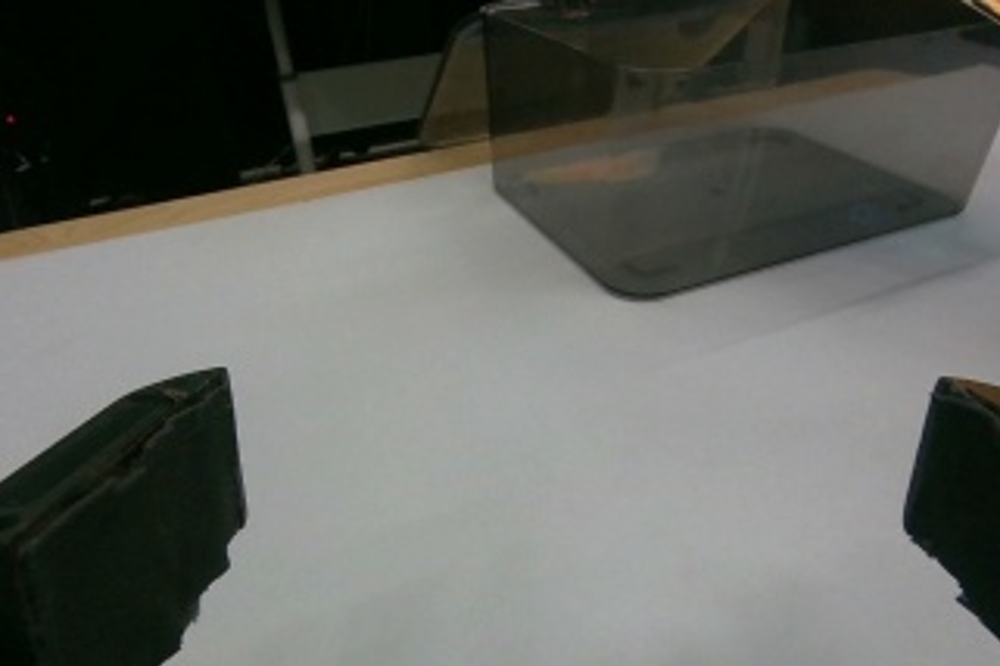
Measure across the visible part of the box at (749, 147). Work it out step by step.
Actual size: about 25.5 cm
Edges: (493, 147), (989, 147)
Size in pixels = 989 - 493 = 496 px
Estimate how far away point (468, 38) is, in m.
0.385
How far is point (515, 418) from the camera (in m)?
0.248
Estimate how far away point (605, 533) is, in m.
0.205
